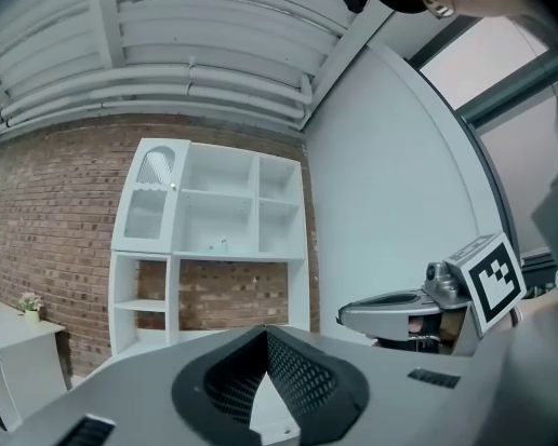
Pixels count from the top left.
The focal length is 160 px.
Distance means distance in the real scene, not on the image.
Based on this photo, what's the distance between point (409, 326) and point (268, 115)? From point (409, 326) to point (268, 115) it is 1641 mm.
Between point (265, 213) and point (230, 255), which is nearer the lens? Comparing how far point (230, 255) and point (265, 213) are from the camera, the nearer is point (230, 255).
How far back from the lens is point (318, 266)? The camera is separated from point (318, 266) by 1278 mm.
Distance of point (388, 243) from the lens? The estimated depth of point (388, 243) from the camera is 782 mm.
I need the depth offset of point (290, 320) relative to point (409, 326), please. Point (290, 320) sits deeper in the scene than point (409, 326), by 858 mm.
Is point (268, 115) more distant from the camera than 700 mm? Yes.
